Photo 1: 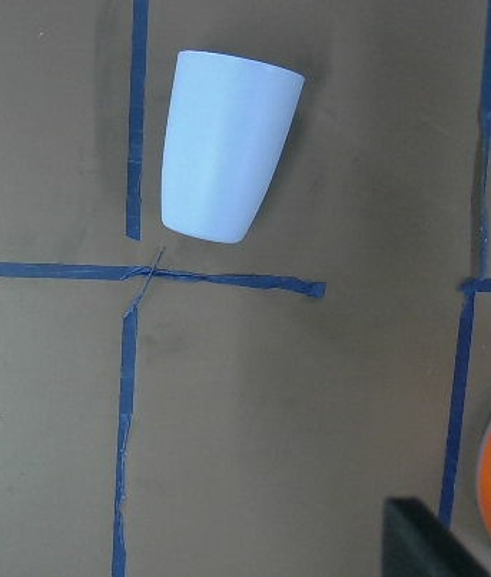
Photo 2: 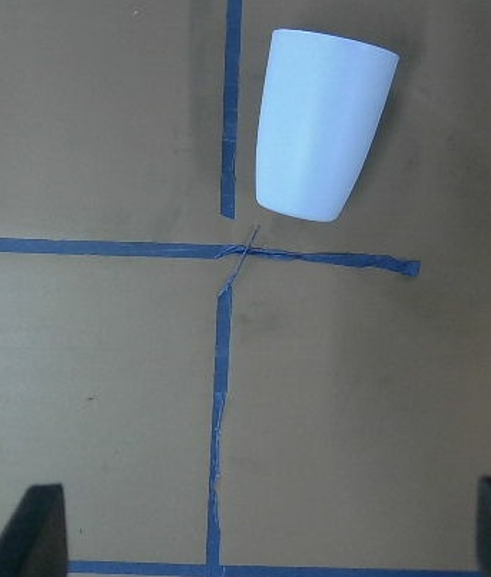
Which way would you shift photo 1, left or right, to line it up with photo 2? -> right
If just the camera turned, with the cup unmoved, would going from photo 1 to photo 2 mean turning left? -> yes
